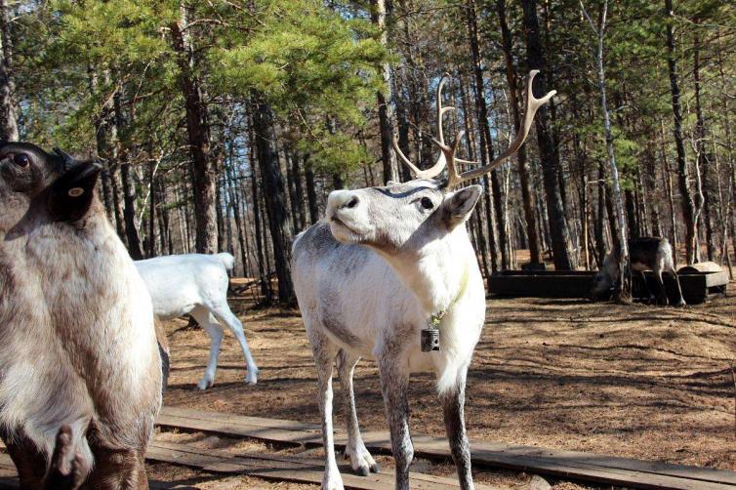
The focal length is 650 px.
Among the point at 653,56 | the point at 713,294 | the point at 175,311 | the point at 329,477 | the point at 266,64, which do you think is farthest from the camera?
the point at 653,56

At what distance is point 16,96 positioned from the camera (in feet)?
43.4

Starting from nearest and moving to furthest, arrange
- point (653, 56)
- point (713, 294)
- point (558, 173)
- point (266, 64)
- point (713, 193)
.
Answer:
point (266, 64) < point (713, 294) < point (653, 56) < point (558, 173) < point (713, 193)

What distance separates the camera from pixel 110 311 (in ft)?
4.53

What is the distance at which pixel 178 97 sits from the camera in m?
11.7

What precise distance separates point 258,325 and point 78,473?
37.5ft

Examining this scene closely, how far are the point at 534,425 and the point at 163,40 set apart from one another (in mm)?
7517

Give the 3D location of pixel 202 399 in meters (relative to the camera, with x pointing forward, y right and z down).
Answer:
(6.95, -1.78, 1.67)

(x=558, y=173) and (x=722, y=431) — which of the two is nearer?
(x=722, y=431)

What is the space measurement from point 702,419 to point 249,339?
7.44 m

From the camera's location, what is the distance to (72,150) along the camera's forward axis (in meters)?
9.57

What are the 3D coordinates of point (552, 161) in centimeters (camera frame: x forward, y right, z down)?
(1559, 447, -202)

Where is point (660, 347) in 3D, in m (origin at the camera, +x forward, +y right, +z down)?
(8.41, 3.81, 1.33)

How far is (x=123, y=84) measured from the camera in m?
10.6

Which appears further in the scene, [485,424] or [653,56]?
[653,56]

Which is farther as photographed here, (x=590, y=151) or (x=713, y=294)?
(x=590, y=151)

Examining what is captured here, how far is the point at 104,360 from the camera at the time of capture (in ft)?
4.44

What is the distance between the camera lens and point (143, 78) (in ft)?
33.0

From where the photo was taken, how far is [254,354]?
948 centimetres

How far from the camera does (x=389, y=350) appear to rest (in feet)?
10.7

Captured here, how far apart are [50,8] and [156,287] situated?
4814 millimetres

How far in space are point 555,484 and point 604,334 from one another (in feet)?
20.4

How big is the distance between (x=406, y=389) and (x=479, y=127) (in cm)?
1772
